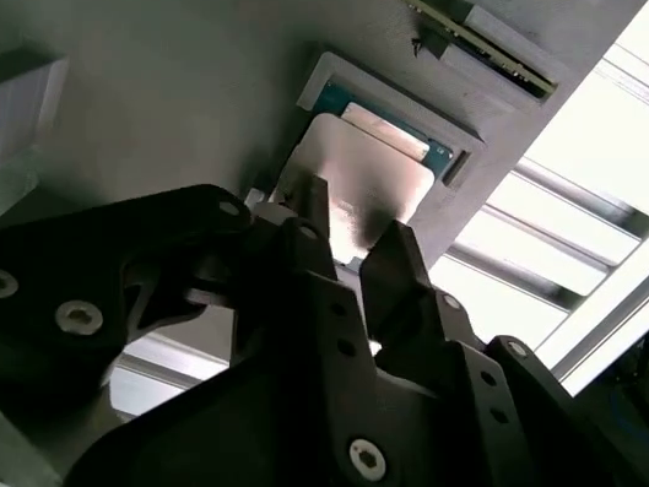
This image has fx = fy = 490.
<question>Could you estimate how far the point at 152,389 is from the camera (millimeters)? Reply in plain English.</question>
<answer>Its depth is about 230 mm.</answer>
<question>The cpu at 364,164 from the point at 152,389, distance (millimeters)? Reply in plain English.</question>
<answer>Straight line: 156 mm.</answer>
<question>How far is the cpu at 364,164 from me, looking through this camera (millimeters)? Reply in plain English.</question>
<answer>The depth is 149 mm.</answer>
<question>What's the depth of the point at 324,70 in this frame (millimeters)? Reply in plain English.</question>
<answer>It's about 138 mm away.</answer>
